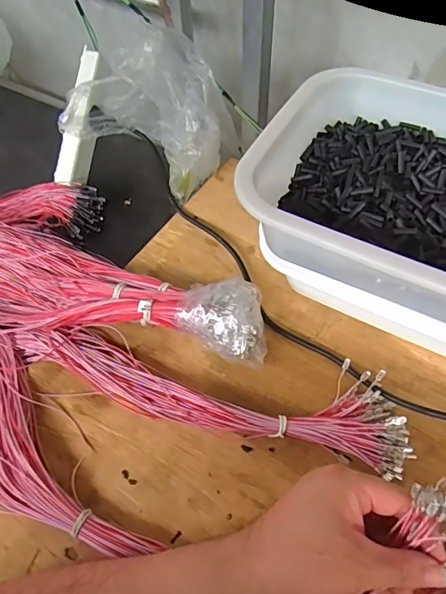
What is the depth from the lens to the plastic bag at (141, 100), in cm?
57.8
